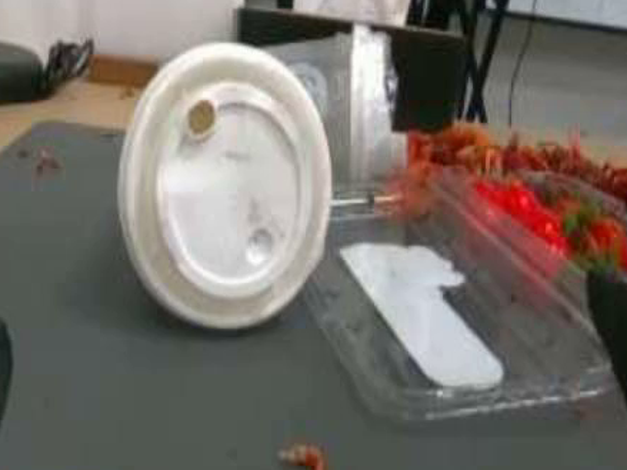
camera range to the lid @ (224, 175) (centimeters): 28.0
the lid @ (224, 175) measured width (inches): 3.4
